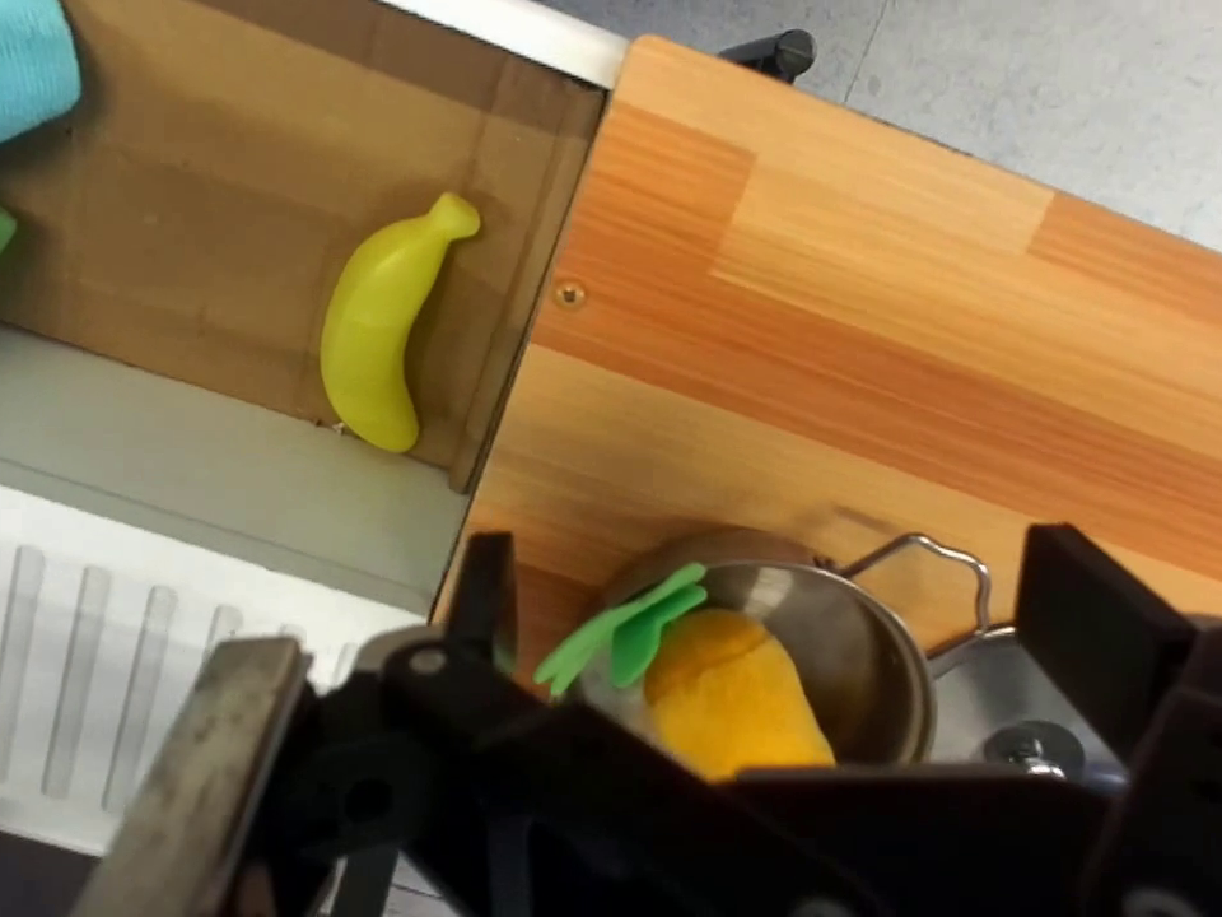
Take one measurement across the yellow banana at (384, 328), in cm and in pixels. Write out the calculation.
True size ≈ 8.3 cm
Edges: (354, 435), (418, 215)
Apparent size = √((418 - 354)² + (435 - 215)²) = 229 px
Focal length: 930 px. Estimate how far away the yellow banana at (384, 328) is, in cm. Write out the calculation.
Depth = focal length × true size / apparent size = 930 × 8.3 / 229 = 33.7 cm
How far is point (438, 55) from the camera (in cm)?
31.7
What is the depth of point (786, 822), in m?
0.082
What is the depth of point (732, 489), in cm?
26.1
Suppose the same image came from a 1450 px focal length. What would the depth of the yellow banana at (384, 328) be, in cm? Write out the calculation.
Depth = focal length × true size / apparent size = 1450 × 8.3 / 229 = 52.6 cm
